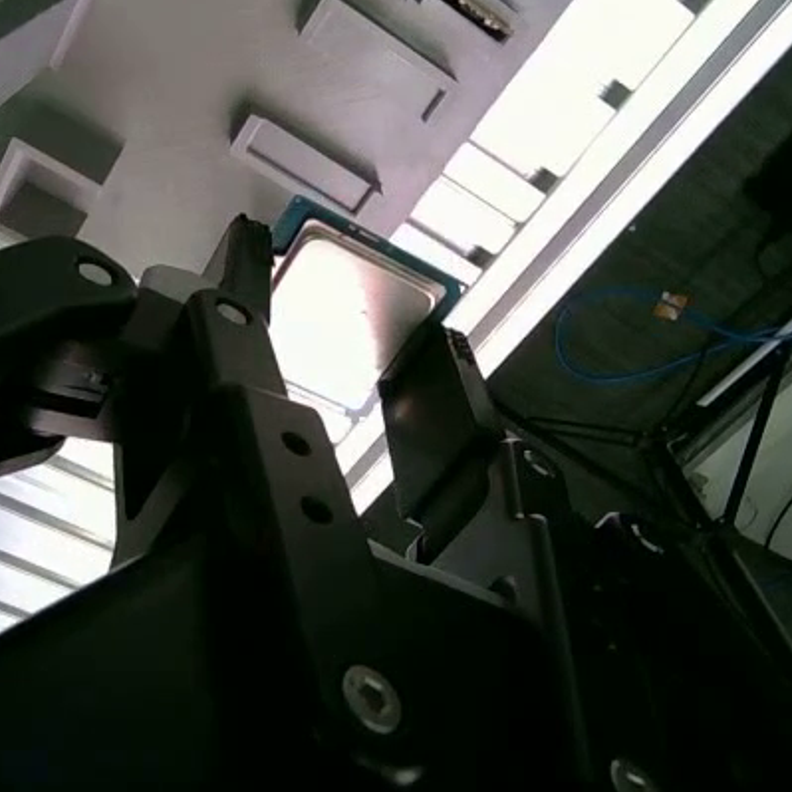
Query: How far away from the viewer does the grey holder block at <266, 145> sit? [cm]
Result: The depth is 28.9 centimetres.
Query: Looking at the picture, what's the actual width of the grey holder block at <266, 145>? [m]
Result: 0.017 metres or so.
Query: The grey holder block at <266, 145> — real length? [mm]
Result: Around 55 millimetres long.
